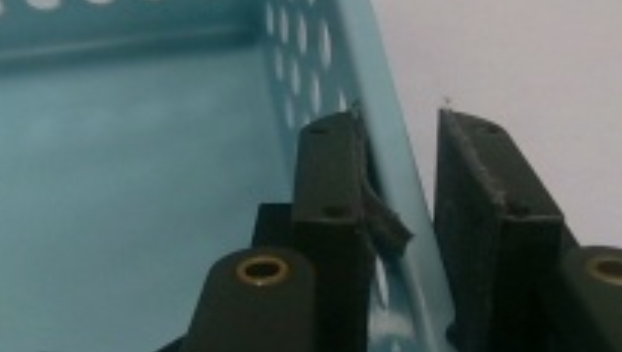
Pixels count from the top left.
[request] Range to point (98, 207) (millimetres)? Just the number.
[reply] 177
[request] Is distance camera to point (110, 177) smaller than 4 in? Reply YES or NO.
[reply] NO.
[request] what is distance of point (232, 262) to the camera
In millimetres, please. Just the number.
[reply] 74
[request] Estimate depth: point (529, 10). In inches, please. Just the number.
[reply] 9
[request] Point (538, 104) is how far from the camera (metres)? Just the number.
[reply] 0.20
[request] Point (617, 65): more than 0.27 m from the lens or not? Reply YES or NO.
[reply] NO.
